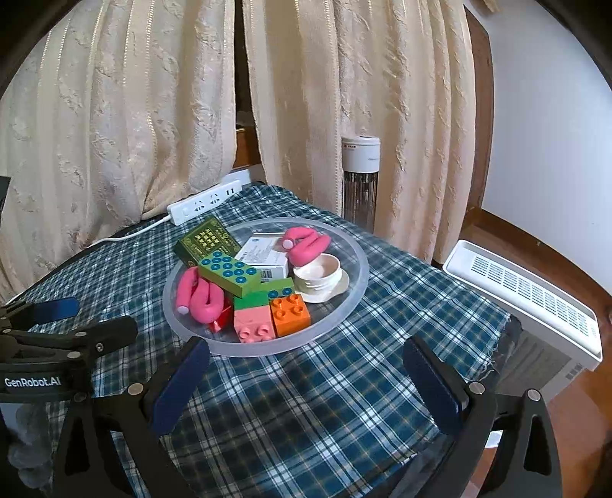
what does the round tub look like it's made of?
It looks like clear plastic.

how about the white box @ x=264, y=256, is it farther than 0.2 m from the camera
Write 1 for yes and 0 for no.
1

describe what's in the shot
A robot's grippers are in front of a table with a checked cloth, where a round clear tub holds toy blocks, a cup and other small items, with curtains and white appliances behind.

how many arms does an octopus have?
An octopus has eight arms.

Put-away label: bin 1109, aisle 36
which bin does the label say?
The label says bin 1109.

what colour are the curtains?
The curtains are cream.

Find the distance between the white box @ x=264, y=256 and the dark green box @ x=204, y=241. I need it in metres.
approx. 0.078 m

